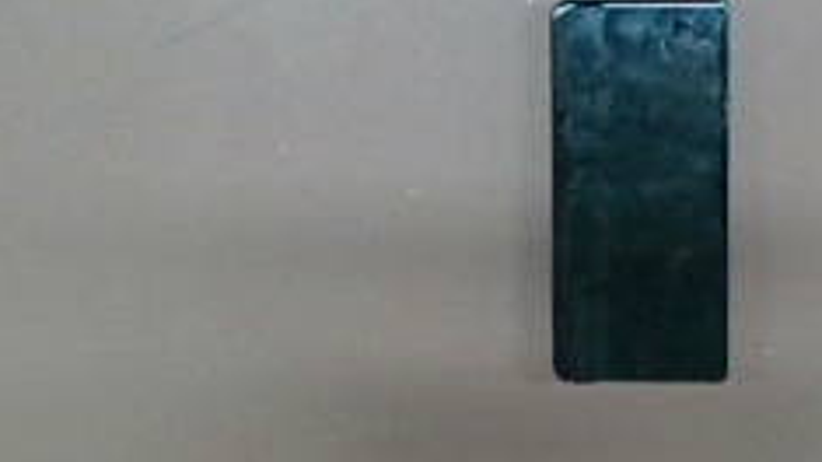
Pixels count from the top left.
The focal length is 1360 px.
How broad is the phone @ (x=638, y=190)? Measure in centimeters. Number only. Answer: 7.1
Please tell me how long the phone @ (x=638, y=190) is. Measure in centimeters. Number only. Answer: 15.4
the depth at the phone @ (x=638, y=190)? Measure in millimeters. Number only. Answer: 552
